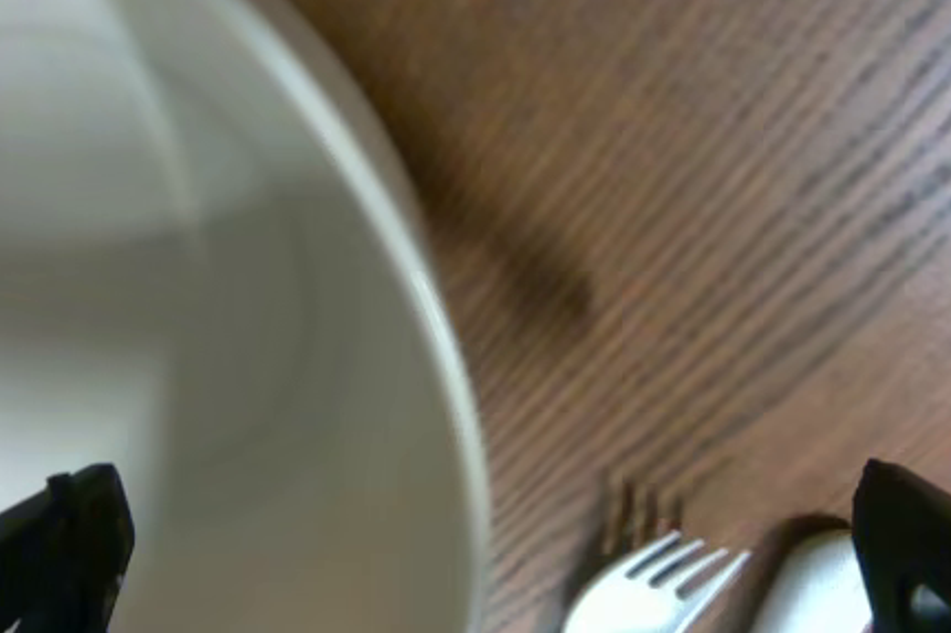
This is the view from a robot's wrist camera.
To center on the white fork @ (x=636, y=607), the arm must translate right.
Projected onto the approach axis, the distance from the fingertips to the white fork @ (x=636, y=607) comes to 0.036 meters.
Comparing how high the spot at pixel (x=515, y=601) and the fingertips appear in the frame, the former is lower.
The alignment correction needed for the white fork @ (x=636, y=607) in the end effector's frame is 0.035 meters right and 0.065 meters down.
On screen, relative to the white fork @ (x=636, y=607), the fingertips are higher.
